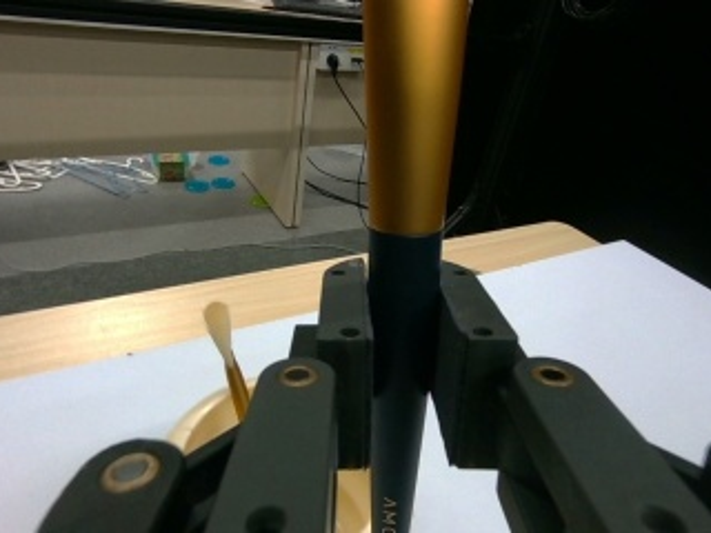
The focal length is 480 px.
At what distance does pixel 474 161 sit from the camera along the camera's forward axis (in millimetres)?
1506

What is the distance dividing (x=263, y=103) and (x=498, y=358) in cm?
161.9

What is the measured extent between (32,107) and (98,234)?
0.50m

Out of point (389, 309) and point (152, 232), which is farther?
point (152, 232)

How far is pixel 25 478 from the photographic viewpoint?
10.32 inches

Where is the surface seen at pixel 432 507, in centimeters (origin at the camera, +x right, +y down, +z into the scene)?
(4.5, 14.2, 28.3)

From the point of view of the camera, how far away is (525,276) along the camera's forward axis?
51.9cm

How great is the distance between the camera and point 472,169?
1.52m

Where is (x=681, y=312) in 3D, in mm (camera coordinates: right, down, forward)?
(343, 48, 504)

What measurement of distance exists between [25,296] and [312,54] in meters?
1.11

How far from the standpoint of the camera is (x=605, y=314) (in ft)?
1.57

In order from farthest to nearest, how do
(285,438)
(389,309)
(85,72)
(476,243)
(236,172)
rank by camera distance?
(236,172) → (85,72) → (476,243) → (389,309) → (285,438)

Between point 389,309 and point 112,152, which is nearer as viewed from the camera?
point 389,309

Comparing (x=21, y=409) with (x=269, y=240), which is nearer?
(x=21, y=409)

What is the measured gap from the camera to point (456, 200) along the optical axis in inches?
62.65

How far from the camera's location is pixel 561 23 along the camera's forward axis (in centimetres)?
121.4

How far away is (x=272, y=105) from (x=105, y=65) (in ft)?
1.62

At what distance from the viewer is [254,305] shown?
444 mm

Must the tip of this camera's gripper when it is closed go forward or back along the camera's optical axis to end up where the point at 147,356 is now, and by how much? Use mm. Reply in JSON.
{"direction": "forward", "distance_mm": 234}

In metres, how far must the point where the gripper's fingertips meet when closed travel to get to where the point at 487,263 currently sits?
0.48

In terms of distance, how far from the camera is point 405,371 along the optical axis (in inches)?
3.81

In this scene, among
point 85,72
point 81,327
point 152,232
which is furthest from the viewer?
point 152,232

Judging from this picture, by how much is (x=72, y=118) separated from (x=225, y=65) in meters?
0.46

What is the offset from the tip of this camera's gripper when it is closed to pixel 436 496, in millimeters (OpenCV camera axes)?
(39, 131, 176)

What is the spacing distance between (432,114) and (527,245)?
1.912 feet

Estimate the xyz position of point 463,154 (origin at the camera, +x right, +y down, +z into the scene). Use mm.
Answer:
(333, -346, 1489)

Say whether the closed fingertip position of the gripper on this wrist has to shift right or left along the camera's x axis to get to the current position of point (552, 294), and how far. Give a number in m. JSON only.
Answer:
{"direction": "right", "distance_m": 0.193}
